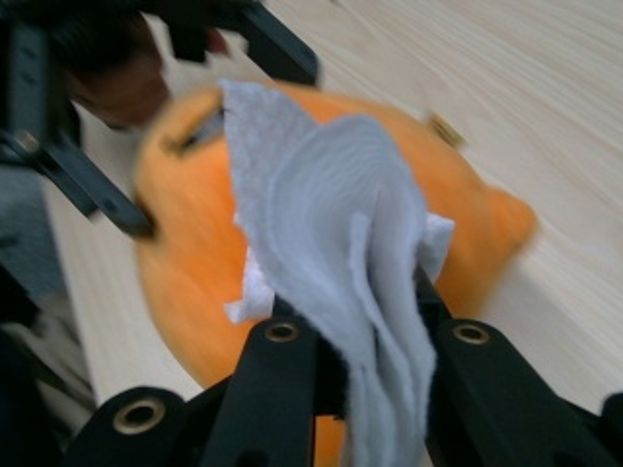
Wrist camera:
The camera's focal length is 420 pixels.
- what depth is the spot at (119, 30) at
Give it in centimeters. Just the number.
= 17.7
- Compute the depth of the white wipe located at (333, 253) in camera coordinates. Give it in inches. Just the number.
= 3.2
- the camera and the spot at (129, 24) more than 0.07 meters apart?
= Yes
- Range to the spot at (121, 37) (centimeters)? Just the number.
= 18.0
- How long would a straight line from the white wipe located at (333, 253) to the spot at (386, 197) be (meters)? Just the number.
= 0.016
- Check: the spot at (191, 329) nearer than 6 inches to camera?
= Yes
